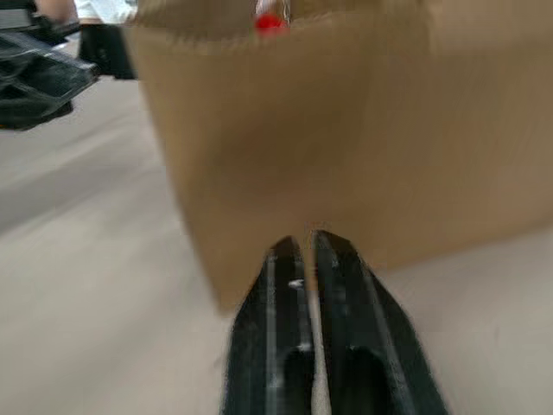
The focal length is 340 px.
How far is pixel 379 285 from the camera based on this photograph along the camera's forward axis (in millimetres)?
72

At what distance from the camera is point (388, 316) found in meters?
0.07

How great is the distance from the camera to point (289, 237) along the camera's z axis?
0.291 feet

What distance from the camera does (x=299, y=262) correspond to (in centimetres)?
7.9

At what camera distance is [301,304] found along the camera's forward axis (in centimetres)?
6.7
